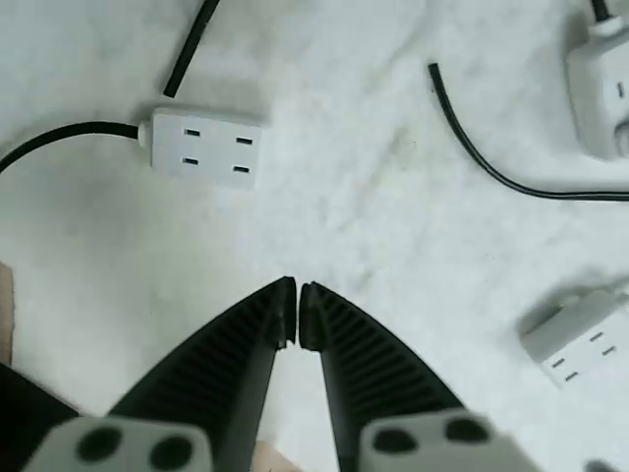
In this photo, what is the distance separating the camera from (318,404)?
255mm

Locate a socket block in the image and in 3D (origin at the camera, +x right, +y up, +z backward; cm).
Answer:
[201, 147], at (-5.0, 3.7, -18.4)

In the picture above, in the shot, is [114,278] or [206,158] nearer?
[206,158]

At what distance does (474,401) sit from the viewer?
25.7 cm

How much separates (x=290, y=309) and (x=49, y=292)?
0.165 meters

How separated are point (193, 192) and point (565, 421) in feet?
0.818

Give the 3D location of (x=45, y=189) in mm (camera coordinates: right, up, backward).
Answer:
(-131, 22, -210)

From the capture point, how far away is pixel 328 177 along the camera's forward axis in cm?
21.0

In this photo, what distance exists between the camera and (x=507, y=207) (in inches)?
8.50

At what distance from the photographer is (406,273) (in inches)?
8.98

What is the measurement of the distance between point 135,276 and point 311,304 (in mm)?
137

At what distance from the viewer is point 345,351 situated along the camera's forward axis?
103mm

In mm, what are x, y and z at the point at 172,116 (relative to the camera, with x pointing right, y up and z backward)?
(-61, 49, -181)

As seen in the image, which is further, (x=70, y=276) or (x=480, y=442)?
(x=70, y=276)

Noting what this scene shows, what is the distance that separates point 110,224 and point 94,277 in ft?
0.102

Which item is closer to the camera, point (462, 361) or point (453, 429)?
point (453, 429)

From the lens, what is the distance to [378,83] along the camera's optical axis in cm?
19.5

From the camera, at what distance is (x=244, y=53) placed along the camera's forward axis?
0.623 ft
